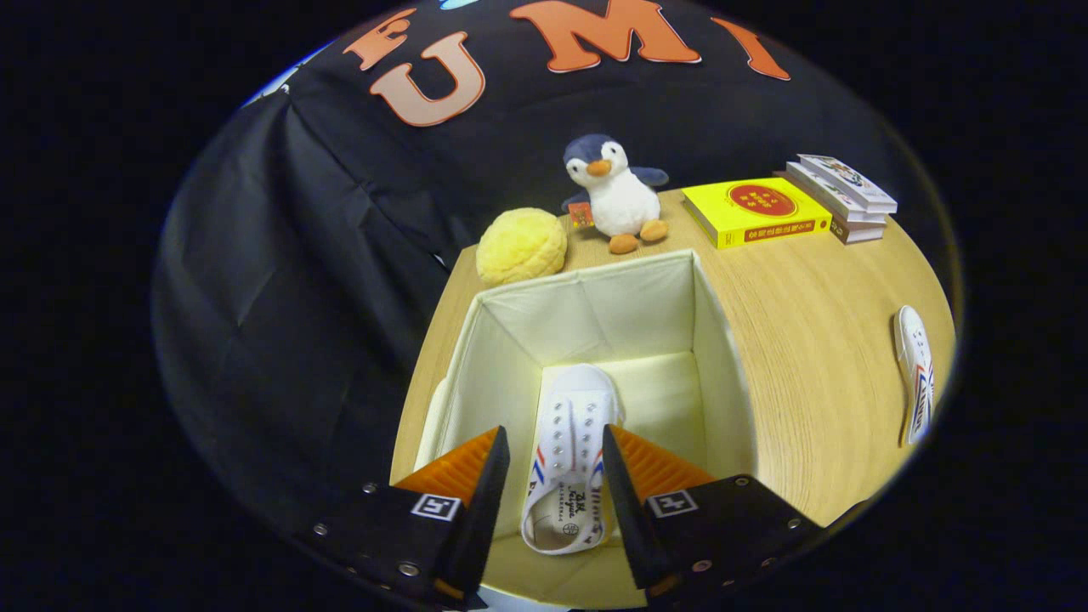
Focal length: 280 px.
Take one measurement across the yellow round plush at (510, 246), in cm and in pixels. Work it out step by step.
True span ≈ 16.0 cm
Edges: (475, 253), (568, 235)
Span in pixels = √((568 - 475)² + (253 - 235)²) = 95 px
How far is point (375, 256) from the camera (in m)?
0.74
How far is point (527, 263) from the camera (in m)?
0.43
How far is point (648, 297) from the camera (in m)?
0.23
